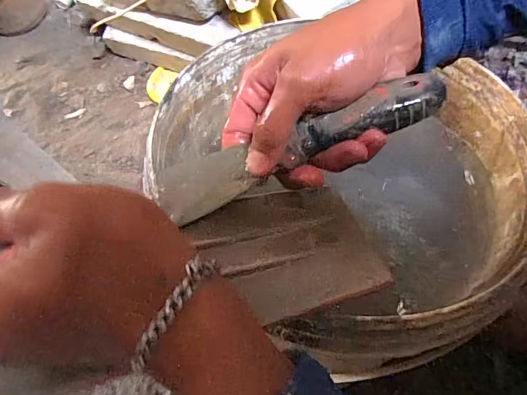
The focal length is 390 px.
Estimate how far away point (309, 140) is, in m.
0.245
